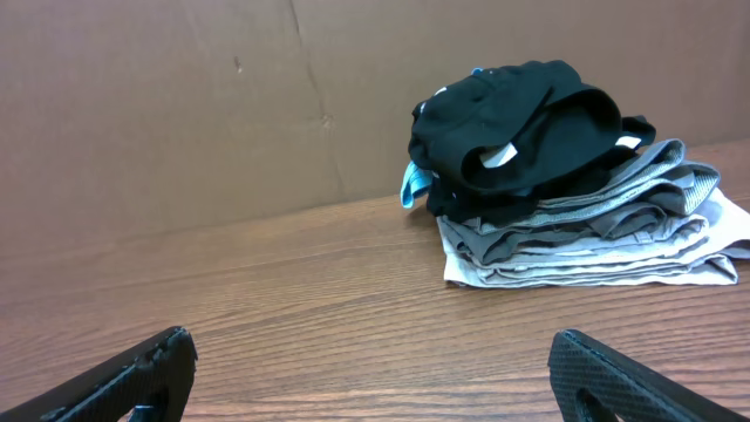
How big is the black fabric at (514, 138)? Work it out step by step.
Physical size ≈ 17.2 cm
Endpoints: (429, 169), (614, 103)
Size in pixels = √((614 - 429)² + (169 - 103)²) = 196 px
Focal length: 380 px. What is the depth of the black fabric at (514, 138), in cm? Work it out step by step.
Depth = focal length · physical size / size in pixels = 380 · 17.2 / 196 = 33.3 cm
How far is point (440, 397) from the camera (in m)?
0.285
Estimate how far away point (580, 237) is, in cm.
37.7
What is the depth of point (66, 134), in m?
0.610
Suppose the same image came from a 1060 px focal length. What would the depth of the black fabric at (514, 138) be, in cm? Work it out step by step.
Depth = focal length · physical size / size in pixels = 1060 · 17.2 / 196 = 93.0 cm
